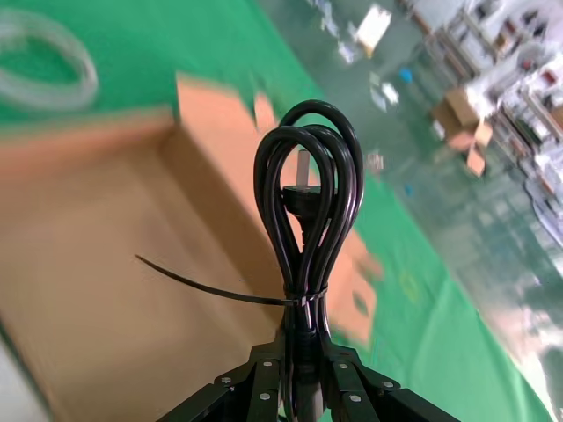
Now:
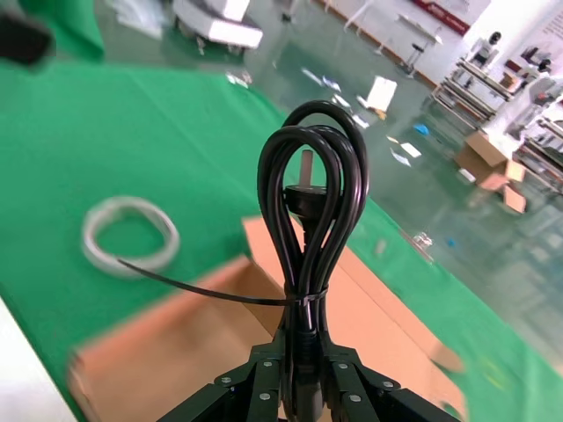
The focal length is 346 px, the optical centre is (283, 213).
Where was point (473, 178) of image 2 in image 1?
[443, 134]
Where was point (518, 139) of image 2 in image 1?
[494, 103]
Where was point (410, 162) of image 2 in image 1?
[387, 107]
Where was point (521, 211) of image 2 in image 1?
[479, 175]
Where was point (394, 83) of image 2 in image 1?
[388, 19]
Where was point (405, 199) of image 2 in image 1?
[374, 142]
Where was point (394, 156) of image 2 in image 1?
[373, 99]
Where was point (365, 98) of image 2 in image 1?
[356, 29]
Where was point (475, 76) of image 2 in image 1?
[471, 31]
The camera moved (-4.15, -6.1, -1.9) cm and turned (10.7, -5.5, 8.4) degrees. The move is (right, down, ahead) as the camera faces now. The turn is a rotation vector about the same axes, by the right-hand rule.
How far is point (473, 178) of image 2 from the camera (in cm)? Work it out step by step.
In image 1: (443, 134)
Lens distortion: small
With the camera's turn undone = (443, 134) rotated by (-10.7, 5.5, -8.4) degrees = (470, 172)
Parallax in y = 172 - 178 = -6 px, too small to triangulate
Depth ≈ 377.9 cm
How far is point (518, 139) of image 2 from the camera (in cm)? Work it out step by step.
In image 1: (494, 103)
Lens distortion: small
With the camera's turn undone = (494, 103) rotated by (-10.7, 5.5, -8.4) degrees = (516, 134)
Parallax in y = 134 - 139 = -5 px, too small to triangulate
Depth ≈ 487.8 cm
